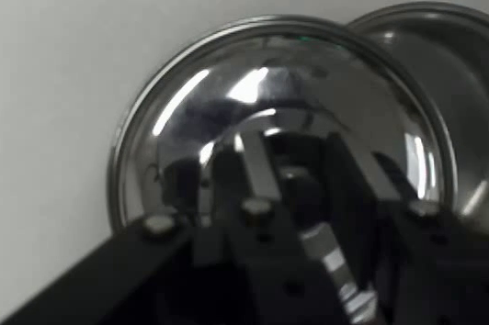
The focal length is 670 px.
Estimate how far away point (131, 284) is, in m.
0.106
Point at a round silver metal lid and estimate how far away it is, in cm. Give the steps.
Pixel: (279, 75)
Opposite edges: (120, 128), (431, 105)
Apparent size = √((431 − 120)² + (128 − 105)²) = 312 px
Physical size ≈ 9.4 cm
Depth = focal length × physical size ÷ apparent size = 670 × 9.4 ÷ 312 = 20.2 cm
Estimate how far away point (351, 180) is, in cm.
15.3
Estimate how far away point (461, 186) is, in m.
0.253
